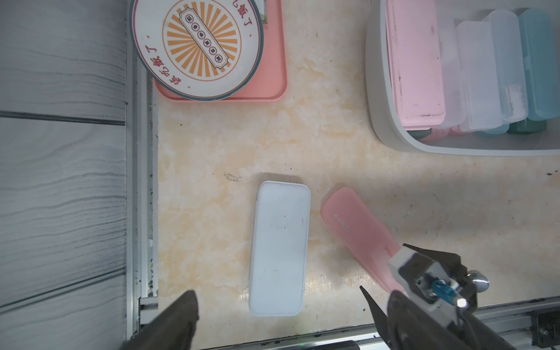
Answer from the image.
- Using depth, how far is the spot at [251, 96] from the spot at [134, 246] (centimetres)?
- 31.2 centimetres
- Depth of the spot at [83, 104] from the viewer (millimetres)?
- 278 millimetres
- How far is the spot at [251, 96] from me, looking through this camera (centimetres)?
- 34.9 centimetres
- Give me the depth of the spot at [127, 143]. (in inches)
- 13.4 inches
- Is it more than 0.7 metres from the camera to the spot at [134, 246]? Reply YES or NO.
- NO
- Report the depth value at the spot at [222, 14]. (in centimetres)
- 32.9 centimetres
